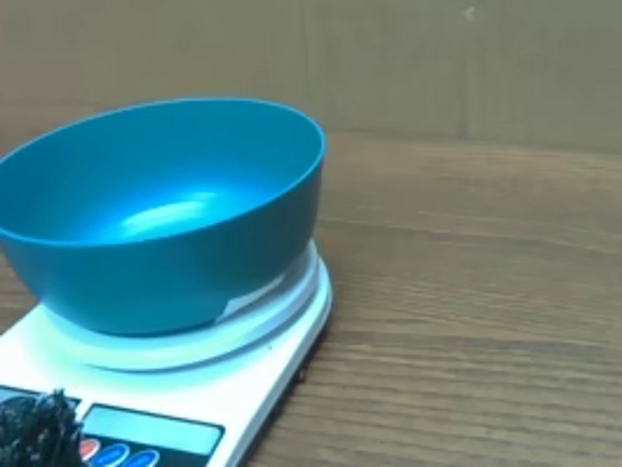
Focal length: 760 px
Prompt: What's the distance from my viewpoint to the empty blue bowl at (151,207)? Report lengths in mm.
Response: about 478mm

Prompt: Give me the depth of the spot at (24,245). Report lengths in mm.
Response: about 343mm

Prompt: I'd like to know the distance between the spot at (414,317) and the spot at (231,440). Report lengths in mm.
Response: about 134mm

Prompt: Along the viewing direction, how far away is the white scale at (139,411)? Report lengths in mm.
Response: about 363mm

